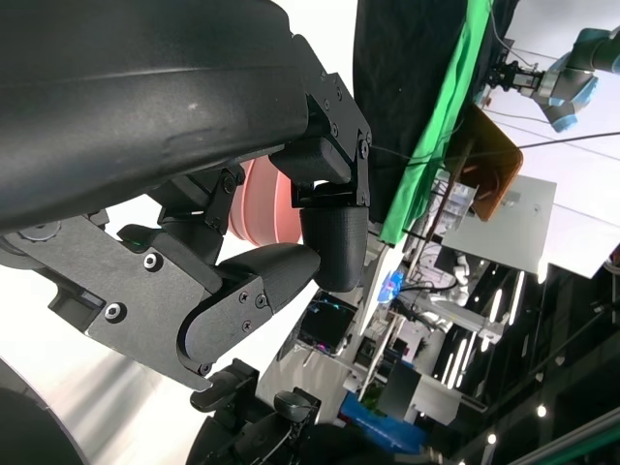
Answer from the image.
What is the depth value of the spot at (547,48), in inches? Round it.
about 67 inches
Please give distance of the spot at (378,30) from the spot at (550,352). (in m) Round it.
about 5.09 meters
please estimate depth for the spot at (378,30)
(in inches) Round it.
about 34 inches
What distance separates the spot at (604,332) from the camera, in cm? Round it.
about 397 centimeters
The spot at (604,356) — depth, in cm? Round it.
about 375 centimeters
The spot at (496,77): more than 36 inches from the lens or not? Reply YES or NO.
YES
